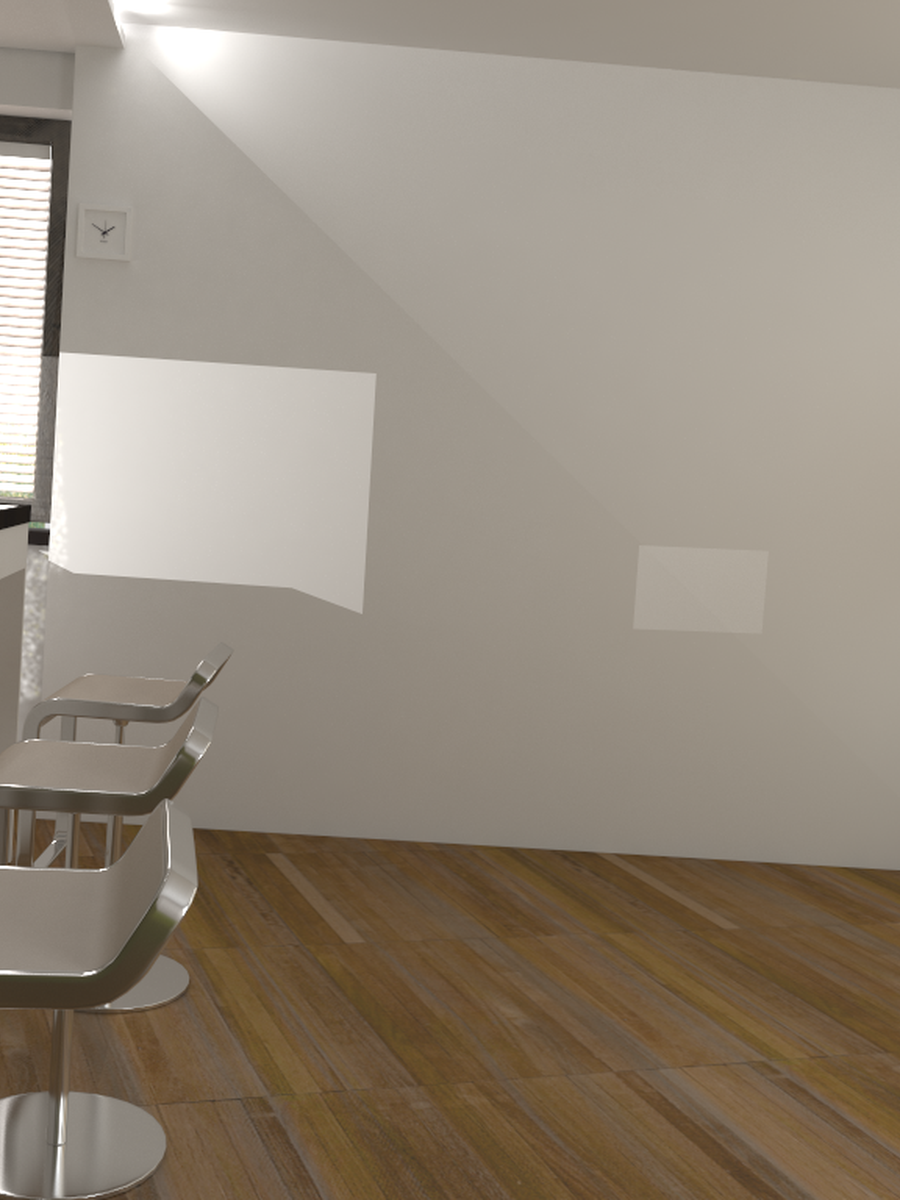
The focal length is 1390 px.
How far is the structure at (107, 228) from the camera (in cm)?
472.1
